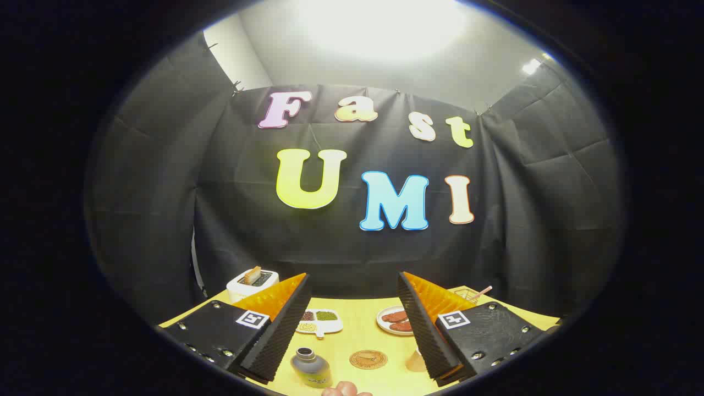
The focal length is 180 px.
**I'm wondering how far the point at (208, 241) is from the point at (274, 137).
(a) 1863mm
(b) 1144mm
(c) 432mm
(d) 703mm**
d

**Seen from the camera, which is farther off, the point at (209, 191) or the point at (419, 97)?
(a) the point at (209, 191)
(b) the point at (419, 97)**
b

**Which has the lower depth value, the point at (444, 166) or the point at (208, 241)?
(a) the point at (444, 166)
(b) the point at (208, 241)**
b

